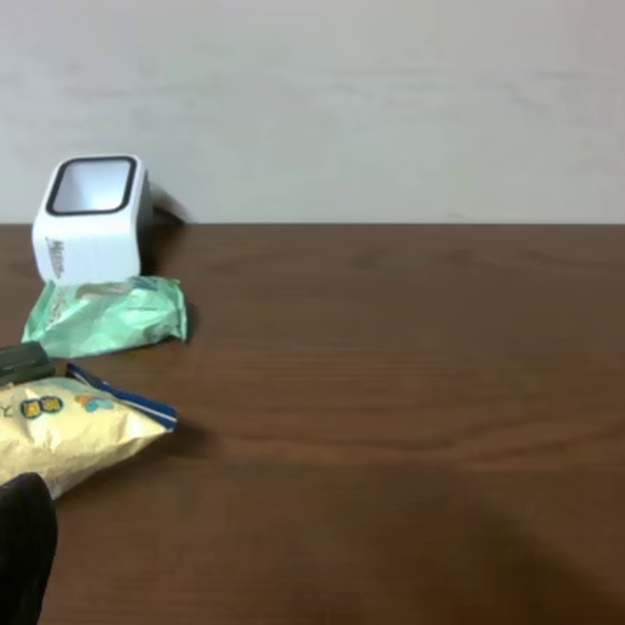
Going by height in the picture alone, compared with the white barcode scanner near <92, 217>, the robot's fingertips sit lower.
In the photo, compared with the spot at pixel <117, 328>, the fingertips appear lower.
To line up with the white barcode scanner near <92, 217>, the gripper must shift left.
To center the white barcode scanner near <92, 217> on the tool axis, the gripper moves 20.0 cm left and 5.4 cm down.
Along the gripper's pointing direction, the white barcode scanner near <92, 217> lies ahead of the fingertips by 38.7 cm.
